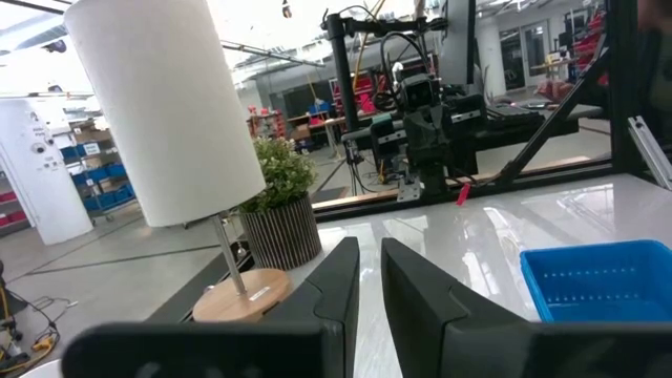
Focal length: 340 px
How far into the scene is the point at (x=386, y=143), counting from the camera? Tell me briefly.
Its depth is about 0.583 meters.
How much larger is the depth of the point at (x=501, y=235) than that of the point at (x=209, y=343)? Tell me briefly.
Close to 0.469 meters.
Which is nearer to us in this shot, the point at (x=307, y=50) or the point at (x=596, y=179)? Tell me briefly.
The point at (x=596, y=179), it seems.
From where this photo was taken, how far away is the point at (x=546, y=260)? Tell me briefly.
I'd estimate 0.325 meters.
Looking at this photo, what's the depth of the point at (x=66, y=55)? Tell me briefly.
The camera is 4.223 meters from the point at (x=66, y=55).
